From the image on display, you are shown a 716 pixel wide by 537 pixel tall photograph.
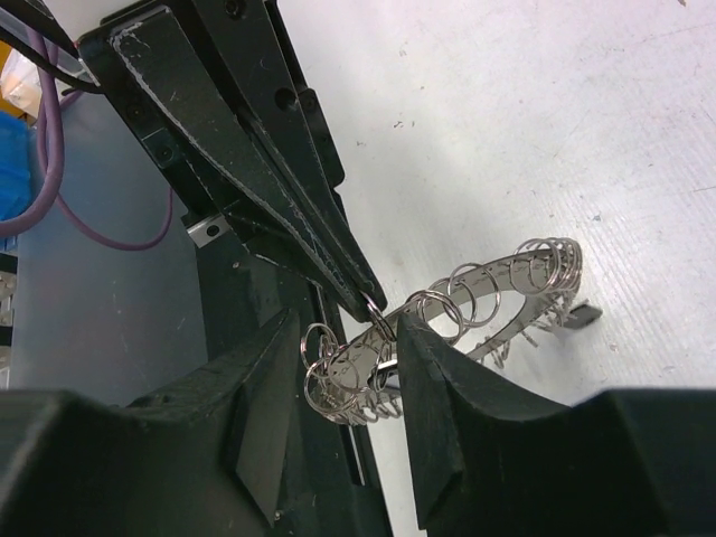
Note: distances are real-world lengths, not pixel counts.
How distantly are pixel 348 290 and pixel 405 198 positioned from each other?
0.862 ft

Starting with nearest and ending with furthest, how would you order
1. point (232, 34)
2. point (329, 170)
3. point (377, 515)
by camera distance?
point (232, 34)
point (329, 170)
point (377, 515)

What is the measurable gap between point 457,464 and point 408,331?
2.30 inches

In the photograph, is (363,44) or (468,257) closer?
(468,257)

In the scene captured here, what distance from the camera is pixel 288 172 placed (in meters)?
0.153

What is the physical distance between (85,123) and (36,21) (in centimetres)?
62.4

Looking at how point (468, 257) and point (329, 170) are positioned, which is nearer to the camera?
point (329, 170)

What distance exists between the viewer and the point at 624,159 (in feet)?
1.061

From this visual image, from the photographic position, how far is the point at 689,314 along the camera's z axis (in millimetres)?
280

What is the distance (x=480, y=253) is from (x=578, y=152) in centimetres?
10.8

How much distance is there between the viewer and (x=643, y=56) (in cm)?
33.7

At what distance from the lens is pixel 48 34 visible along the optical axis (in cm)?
19.2

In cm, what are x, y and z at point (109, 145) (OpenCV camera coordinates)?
(-37.4, -18.4, 66.3)

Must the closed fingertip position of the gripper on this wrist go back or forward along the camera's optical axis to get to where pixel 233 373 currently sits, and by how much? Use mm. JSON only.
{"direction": "back", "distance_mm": 59}

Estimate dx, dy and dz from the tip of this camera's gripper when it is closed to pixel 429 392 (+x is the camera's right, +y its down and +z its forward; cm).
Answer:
(1.7, 0.6, -6.3)

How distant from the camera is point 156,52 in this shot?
0.452 feet

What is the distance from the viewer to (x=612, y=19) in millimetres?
357

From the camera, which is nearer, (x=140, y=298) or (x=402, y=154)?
(x=402, y=154)

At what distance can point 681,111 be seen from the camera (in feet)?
1.032

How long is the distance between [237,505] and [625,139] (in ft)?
1.194

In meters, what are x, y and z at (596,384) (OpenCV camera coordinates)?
(0.162, 0.079, 0.293)

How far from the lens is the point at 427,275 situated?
37.1 centimetres

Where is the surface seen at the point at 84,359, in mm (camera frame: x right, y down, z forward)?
(-344, 118, 553)

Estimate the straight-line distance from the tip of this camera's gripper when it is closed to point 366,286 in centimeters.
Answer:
1.4

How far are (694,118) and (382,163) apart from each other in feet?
0.799

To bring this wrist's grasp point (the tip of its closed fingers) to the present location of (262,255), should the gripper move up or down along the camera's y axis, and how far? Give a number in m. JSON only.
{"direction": "up", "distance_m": 0.024}

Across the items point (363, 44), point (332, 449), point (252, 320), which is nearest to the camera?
point (332, 449)
